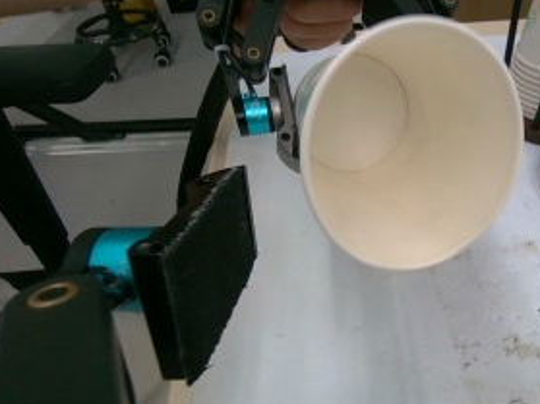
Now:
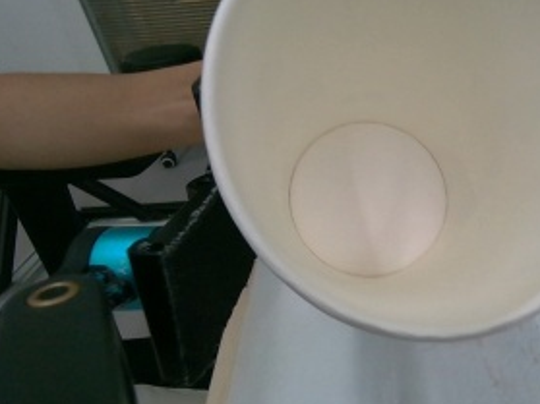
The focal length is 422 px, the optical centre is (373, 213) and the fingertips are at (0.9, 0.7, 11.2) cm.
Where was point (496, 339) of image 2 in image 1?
[446, 268]
